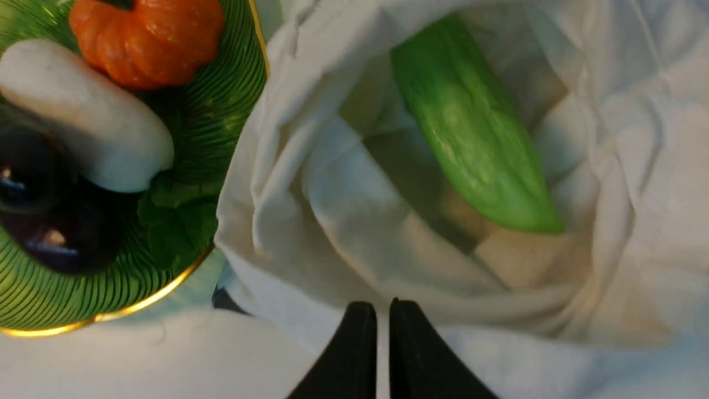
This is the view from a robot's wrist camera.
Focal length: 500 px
the depth at the spot at column 220, row 142?
[A] 0.29 m [B] 0.51 m
Answer: A
How far off is the spot at column 180, row 261 from whoever took this picture?
[A] 0.28 m [B] 0.16 m [C] 0.09 m [D] 0.05 m
Answer: A
Looking at this photo, what's the depth of the spot at column 314, row 220?
[A] 0.23 m [B] 0.11 m
Answer: A
